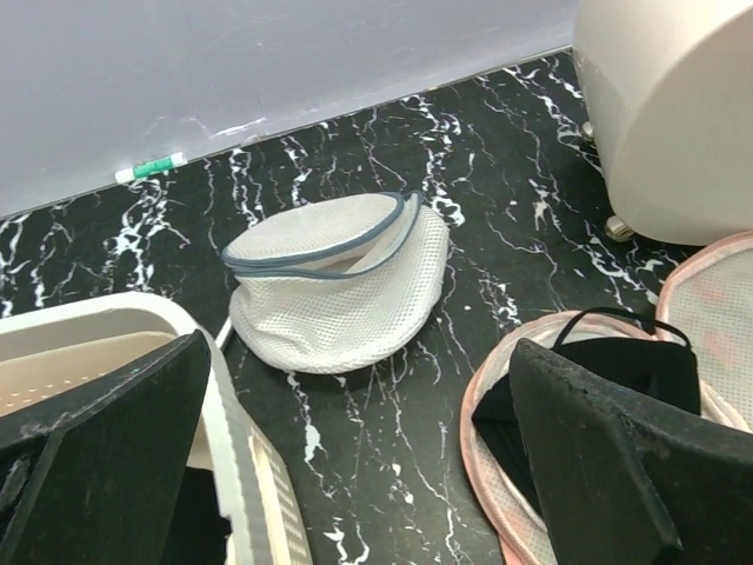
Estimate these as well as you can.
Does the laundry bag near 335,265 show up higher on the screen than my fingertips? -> Yes.
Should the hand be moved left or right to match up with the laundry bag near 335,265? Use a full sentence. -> To center on the laundry bag near 335,265, the arm must translate left.
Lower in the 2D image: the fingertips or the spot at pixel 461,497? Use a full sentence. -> In the 2D image, the spot at pixel 461,497 appears lower than the fingertips.
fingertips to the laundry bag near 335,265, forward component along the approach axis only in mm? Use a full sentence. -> The fingertips would draw level with the laundry bag near 335,265 after a forward move of 175 mm.
